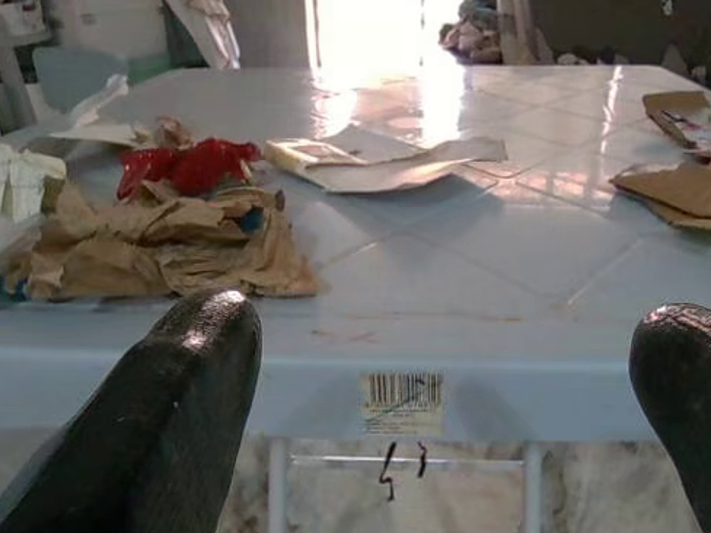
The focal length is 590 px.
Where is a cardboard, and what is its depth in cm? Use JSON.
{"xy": [98, 248], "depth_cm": 24.1}
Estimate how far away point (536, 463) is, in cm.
75.9
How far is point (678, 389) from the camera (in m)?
0.090
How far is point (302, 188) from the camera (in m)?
0.411
